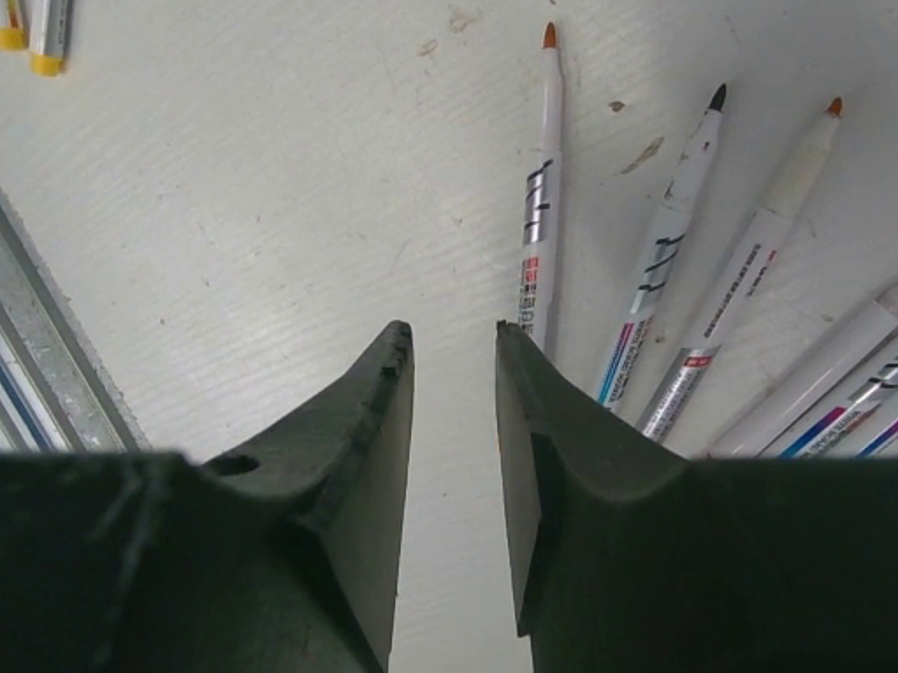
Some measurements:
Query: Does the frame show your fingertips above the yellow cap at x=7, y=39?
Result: No.
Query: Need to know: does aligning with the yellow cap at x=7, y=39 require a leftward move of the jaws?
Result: Yes.
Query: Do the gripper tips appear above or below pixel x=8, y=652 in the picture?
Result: The gripper tips appear above pixel x=8, y=652 in the picture.
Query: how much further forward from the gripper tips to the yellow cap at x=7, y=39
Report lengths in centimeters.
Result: 13.7 cm along the approach axis.
